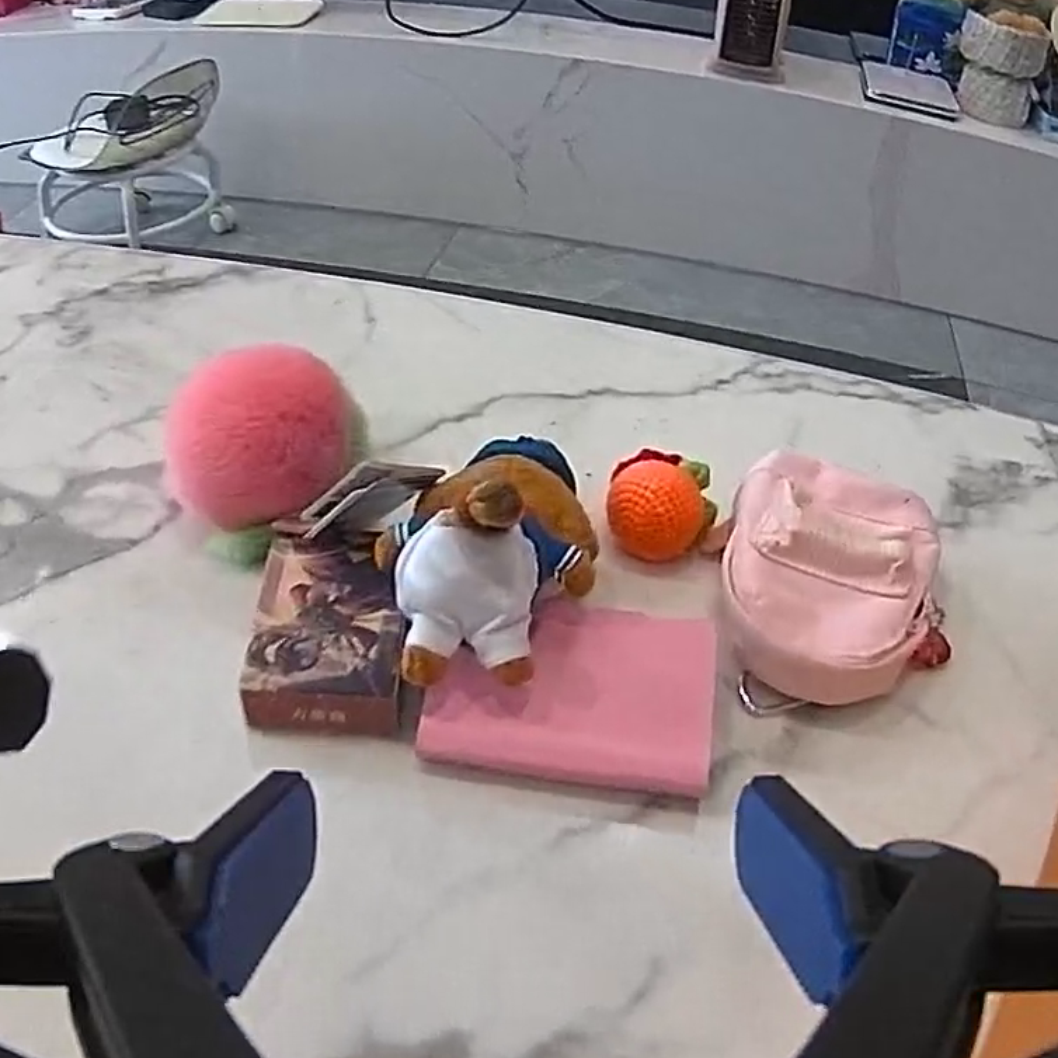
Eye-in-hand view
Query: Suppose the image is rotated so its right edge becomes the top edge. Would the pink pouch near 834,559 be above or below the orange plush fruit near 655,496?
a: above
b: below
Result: a: above
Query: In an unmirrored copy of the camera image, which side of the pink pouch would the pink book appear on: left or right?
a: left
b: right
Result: a: left
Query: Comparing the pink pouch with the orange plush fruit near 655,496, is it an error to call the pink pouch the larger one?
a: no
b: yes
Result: a: no
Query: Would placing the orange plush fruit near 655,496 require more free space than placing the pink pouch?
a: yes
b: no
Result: b: no
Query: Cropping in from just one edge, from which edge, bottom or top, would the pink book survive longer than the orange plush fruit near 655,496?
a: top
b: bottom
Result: a: top
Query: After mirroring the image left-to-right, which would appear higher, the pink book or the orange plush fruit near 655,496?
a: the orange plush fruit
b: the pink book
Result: a: the orange plush fruit
